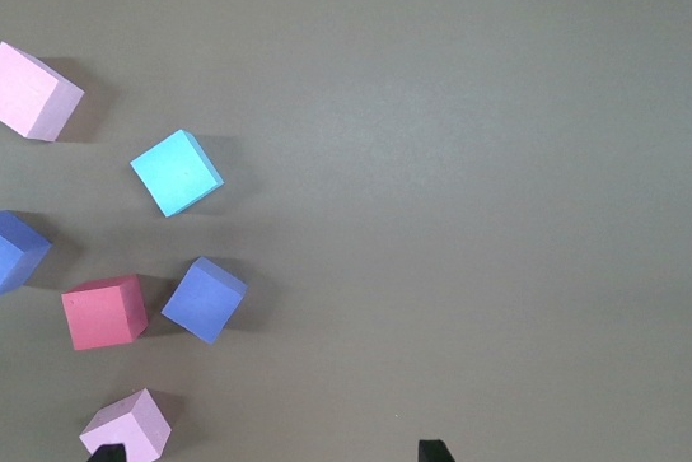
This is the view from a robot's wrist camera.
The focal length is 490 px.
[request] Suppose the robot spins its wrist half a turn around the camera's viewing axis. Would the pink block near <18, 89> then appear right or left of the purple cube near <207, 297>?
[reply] right
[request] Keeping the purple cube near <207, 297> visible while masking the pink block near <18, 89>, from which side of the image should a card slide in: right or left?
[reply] left
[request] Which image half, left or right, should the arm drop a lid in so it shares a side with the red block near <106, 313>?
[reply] left
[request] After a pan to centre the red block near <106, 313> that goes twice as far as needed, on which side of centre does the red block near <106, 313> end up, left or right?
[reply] right
